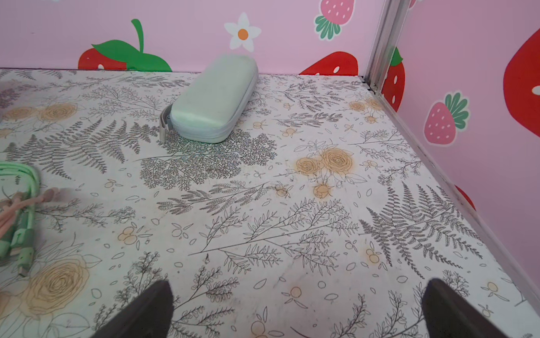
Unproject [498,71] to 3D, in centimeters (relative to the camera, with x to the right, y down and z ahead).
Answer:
(27.2, -10.8, 27.4)

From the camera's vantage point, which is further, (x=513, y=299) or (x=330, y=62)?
(x=330, y=62)

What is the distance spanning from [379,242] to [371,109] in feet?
0.78

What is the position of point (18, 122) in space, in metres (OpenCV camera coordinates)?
(-0.302, -0.055, 0.347)

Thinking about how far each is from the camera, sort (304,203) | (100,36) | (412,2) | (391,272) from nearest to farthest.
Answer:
(391,272)
(304,203)
(412,2)
(100,36)

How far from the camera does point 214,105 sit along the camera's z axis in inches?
12.67

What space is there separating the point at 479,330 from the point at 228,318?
0.17 metres

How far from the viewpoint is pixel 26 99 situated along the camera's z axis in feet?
1.25

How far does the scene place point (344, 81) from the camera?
1.563 feet

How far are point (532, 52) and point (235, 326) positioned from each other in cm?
37.1

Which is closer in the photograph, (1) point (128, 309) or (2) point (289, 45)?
(1) point (128, 309)

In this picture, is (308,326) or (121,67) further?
(121,67)

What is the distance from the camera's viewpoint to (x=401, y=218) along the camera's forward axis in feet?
0.88

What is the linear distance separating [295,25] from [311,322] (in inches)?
17.42

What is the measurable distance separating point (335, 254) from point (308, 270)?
0.03 meters

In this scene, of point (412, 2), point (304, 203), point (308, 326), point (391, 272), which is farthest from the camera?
point (412, 2)

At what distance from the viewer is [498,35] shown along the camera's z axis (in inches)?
10.58

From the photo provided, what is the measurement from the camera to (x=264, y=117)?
0.38m

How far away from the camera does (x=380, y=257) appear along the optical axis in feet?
0.78

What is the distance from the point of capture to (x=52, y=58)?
46.7 cm

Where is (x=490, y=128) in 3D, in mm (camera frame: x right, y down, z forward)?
(273, -47, 292)

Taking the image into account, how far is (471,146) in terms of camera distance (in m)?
0.32

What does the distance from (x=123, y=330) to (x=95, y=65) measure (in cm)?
52.4
